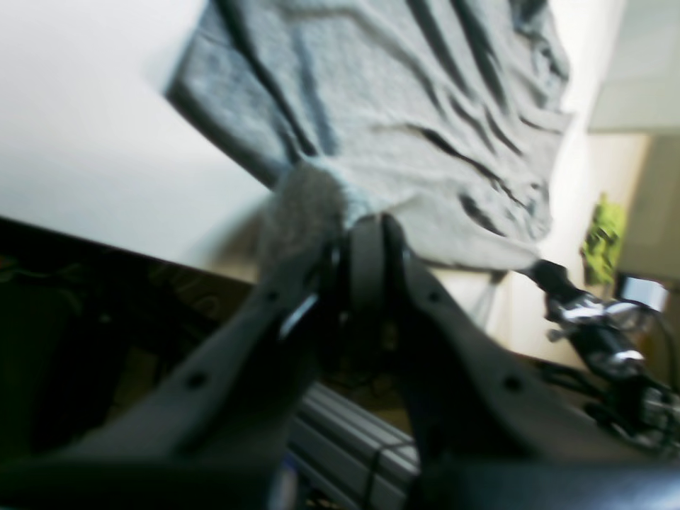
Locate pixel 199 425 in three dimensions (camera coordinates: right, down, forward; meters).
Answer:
(-0.020, 0.025, 0.056)

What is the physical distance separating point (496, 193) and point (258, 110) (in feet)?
1.184

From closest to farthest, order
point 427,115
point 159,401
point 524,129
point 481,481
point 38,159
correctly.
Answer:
1. point 481,481
2. point 159,401
3. point 38,159
4. point 427,115
5. point 524,129

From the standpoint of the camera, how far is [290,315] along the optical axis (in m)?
0.083

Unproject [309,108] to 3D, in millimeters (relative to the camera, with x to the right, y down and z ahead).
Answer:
(-19, -94, 247)

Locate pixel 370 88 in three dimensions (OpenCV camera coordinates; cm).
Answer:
(2.3, -12.4, 28.8)

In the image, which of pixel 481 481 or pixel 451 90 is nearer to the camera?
pixel 481 481

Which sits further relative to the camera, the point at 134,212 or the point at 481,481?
the point at 134,212

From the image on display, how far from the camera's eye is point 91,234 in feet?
0.595

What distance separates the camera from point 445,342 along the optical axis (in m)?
0.074

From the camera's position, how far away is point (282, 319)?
3.23 inches

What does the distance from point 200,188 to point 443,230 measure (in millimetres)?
274

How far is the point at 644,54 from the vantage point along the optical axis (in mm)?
722

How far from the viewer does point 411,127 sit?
1.105 ft

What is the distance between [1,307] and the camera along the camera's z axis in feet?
2.505

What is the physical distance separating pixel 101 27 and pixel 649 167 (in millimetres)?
2029

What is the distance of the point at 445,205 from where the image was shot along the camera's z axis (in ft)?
1.312

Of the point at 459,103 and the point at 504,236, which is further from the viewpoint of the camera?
the point at 504,236

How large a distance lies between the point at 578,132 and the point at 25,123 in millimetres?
834

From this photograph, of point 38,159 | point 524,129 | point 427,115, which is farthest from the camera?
point 524,129

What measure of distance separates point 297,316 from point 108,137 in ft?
0.488

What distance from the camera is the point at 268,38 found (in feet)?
0.710

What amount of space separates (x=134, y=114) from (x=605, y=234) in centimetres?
112.7
